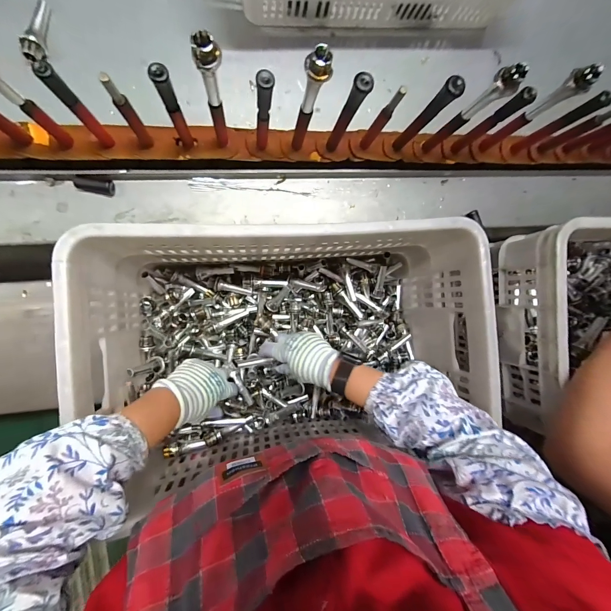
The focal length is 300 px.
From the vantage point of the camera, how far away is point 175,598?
0.192 metres

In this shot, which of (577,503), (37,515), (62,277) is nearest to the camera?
(37,515)

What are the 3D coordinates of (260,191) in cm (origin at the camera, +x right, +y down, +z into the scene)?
(-6.9, -17.6, 47.1)

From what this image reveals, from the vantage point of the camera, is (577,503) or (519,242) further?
(519,242)

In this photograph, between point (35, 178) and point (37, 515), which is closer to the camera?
point (37, 515)

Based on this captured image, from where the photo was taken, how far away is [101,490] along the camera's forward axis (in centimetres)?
27.8

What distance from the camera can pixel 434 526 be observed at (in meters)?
0.230

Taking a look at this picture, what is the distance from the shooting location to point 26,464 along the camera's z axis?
0.268m

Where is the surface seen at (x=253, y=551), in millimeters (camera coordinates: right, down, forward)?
(-36, 170, 210)

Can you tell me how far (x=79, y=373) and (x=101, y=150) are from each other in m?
0.298

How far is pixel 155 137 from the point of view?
1.399ft

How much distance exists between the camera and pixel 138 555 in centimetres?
22.5

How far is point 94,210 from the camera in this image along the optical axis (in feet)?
1.440

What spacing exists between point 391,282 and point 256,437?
1.289 ft

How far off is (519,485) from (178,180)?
0.543 m

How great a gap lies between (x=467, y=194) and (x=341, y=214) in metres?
0.296

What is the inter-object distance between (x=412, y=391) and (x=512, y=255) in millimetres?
334

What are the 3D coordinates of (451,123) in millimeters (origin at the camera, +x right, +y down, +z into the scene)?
(208, -259, 434)

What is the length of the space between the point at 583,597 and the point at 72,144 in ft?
2.169

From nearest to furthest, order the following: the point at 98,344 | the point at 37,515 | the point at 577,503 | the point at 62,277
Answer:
the point at 37,515
the point at 577,503
the point at 62,277
the point at 98,344

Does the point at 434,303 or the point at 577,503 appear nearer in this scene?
the point at 577,503

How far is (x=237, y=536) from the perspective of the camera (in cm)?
22.6

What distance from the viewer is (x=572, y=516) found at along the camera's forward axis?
267 mm
